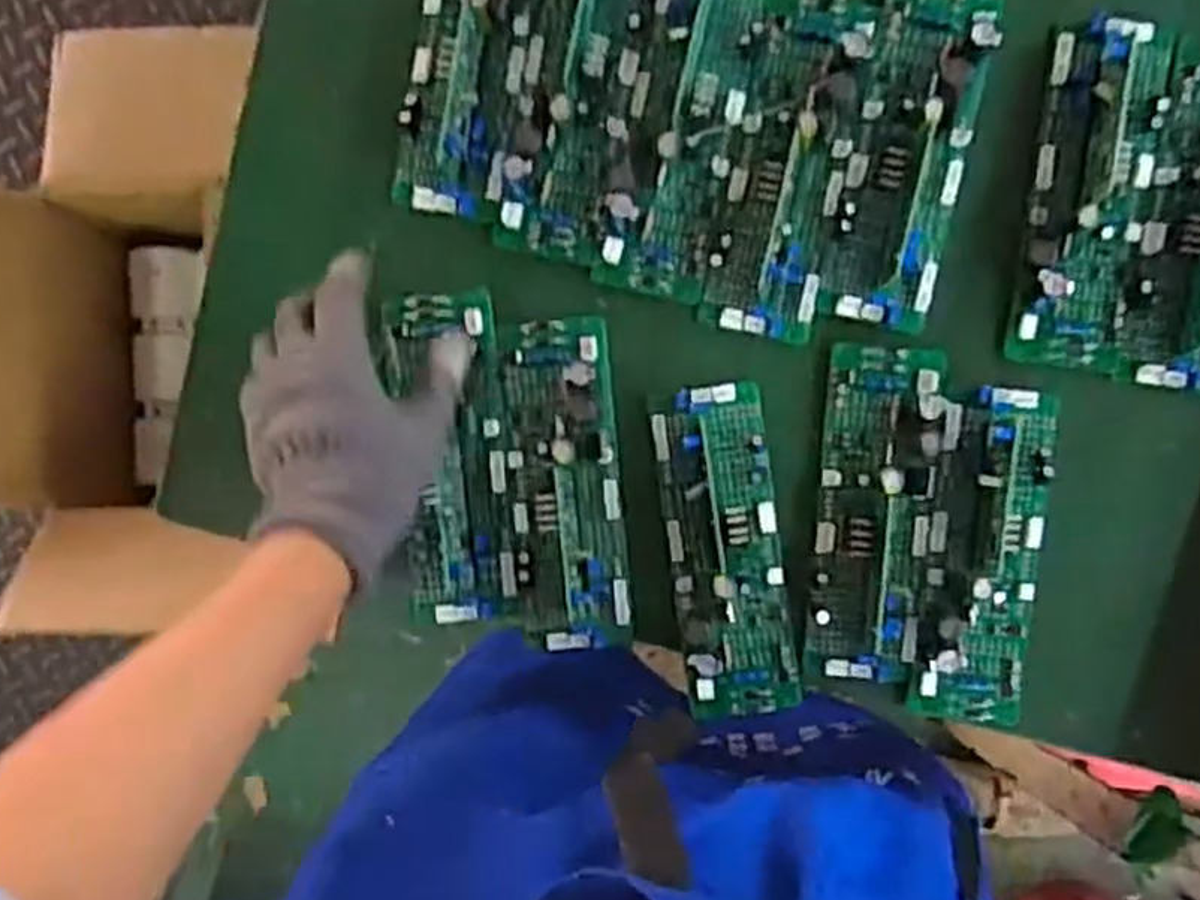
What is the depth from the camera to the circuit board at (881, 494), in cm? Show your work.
Edge pixels: (896, 348), (864, 683)
Actual span across the line of sight: about 18.0 cm
Span in pixels = sqrt((896 - 864)^2 + (683 - 348)^2) = 337 px
Focal length: about 1070 px
Depth = focal length * actual span / span in pixels = 1070 * 18.0 / 337 = 57.2 cm
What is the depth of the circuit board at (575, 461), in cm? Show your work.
Edge pixels: (551, 319), (579, 646)
Actual span across the line of sight: about 17.6 cm
Span in pixels = sqrt((579 - 551)^2 + (646 - 319)^2) = 328 px
Depth = focal length * actual span / span in pixels = 1070 * 17.6 / 328 = 57.4 cm
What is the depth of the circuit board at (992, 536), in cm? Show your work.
Edge pixels: (1007, 387), (958, 721)
Actual span across the line of sight: about 18.1 cm
Span in pixels = sqrt((1007 - 958)^2 + (721 - 387)^2) = 338 px
Depth = focal length * actual span / span in pixels = 1070 * 18.1 / 338 = 57.3 cm
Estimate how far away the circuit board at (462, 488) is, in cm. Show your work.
Edge pixels: (435, 294), (464, 627)
Actual span across the line of sight: about 18.0 cm
Span in pixels = sqrt((464 - 435)^2 + (627 - 294)^2) = 334 px
Depth = focal length * actual span / span in pixels = 1070 * 18.0 / 334 = 57.7 cm
